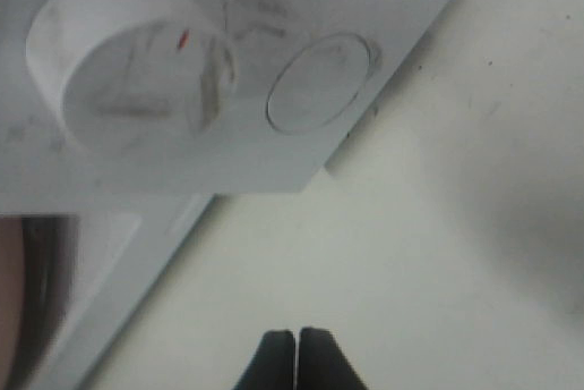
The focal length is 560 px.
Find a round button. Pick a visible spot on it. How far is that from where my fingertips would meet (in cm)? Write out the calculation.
Where the fingertips would meet: pixel (294, 372), depth ≈ 12.0 cm
Round button: pixel (314, 88), depth ≈ 16.3 cm
Forward = object depth − fingertip depth = 16.3 − 12.0 = 4.3 cm
Right of the fingertips ≈ 0.6 cm
Down from the fingertips ≈ -7.0 cm
Distance = √(forward² + right² + down²) = √(4.3² + 0.6² + (-7.0)²) = 8.2 cm
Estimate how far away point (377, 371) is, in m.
0.21
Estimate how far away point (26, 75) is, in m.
0.11
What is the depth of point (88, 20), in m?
0.10
